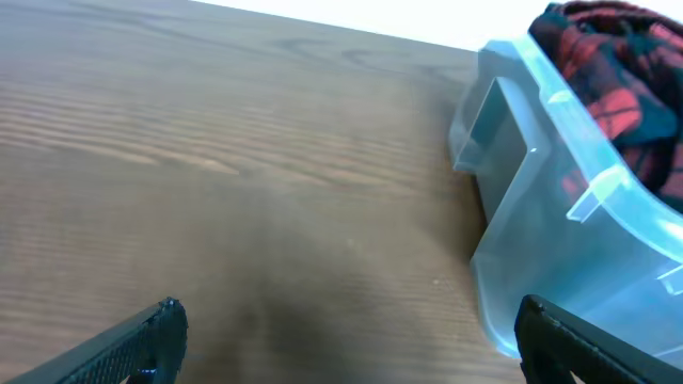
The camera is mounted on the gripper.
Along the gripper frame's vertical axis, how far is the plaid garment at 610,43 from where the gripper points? up by 2.4 in
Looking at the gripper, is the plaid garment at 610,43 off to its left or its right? right
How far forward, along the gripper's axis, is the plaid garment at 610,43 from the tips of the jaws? 6.5 in
